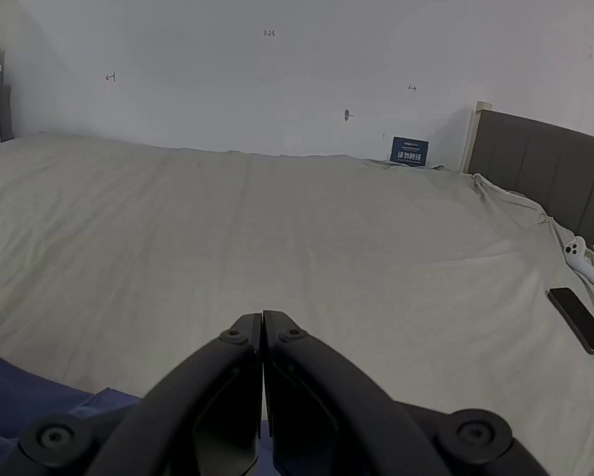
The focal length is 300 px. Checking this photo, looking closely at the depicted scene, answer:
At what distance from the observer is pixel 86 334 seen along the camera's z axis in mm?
255

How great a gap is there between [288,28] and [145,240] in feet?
3.05

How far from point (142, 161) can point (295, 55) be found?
2.208 ft

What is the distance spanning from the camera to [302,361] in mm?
74

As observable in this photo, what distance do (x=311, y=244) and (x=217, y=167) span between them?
0.45 meters

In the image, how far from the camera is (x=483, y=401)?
0.26 meters

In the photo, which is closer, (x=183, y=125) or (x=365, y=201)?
(x=365, y=201)

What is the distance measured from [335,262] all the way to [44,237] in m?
0.47

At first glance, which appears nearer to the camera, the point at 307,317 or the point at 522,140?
the point at 307,317

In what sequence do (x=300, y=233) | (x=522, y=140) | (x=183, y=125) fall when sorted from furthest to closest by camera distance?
(x=183, y=125)
(x=522, y=140)
(x=300, y=233)

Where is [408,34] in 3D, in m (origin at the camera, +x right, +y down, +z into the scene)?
(0.473, -0.786, 0.940)

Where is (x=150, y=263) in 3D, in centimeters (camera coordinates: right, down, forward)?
(-20.3, 4.1, 38.2)

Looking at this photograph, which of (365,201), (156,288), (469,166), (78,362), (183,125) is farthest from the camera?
(469,166)

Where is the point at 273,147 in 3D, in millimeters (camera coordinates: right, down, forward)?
(-89, -351, 1114)

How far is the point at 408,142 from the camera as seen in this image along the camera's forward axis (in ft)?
3.82

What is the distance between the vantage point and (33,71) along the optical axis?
2.625 feet

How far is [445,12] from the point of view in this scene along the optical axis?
89.7 centimetres

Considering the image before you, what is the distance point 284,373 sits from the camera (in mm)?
78

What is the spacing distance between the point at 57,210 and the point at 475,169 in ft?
4.52

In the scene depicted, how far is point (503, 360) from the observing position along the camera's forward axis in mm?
307

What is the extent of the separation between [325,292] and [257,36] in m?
0.96

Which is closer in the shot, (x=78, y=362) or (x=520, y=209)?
(x=78, y=362)

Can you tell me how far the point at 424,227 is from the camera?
60.7 cm
